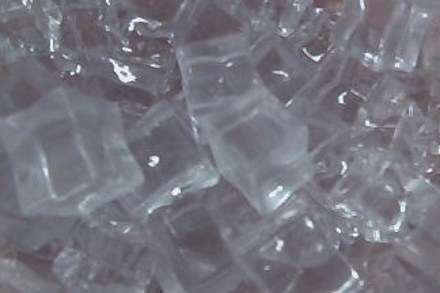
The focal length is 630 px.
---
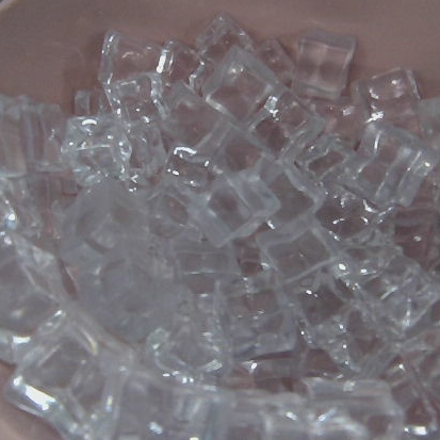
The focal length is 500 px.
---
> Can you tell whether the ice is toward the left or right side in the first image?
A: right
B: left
B: left
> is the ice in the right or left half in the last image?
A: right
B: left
A: right
